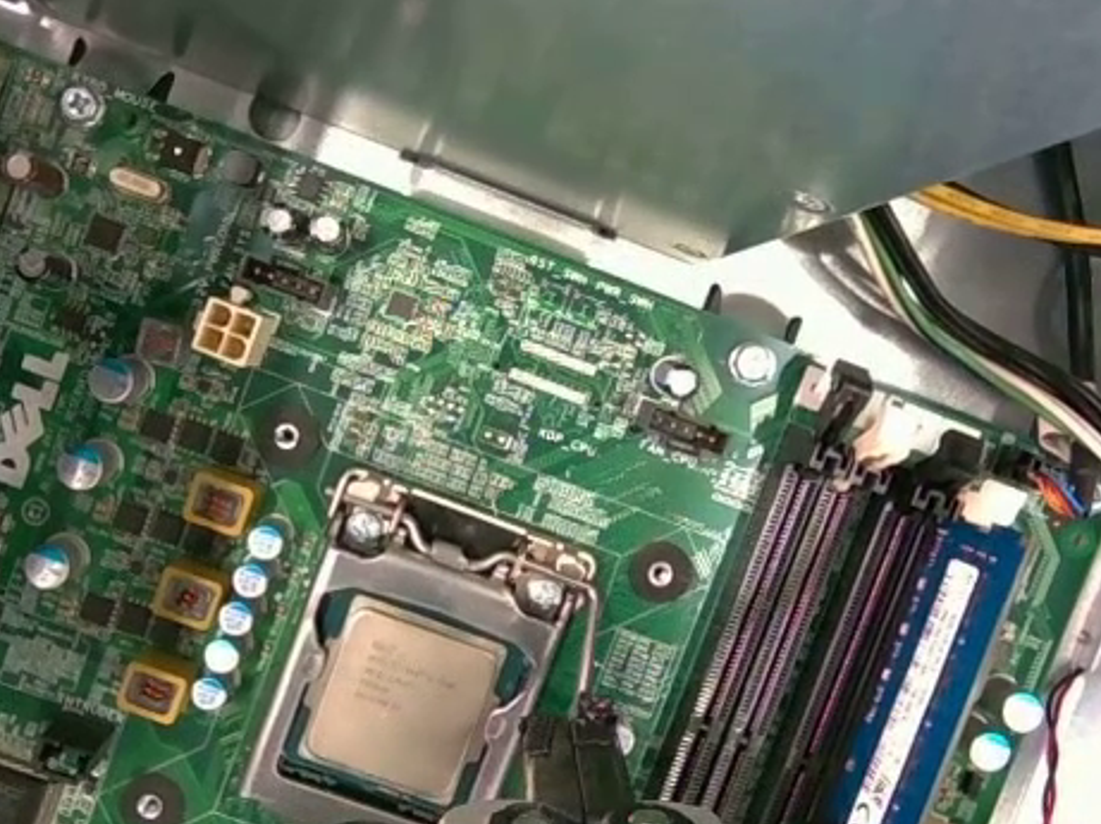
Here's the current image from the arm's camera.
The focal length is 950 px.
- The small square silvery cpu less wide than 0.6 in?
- no
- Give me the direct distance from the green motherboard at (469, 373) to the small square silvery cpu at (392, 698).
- about 2.4 in
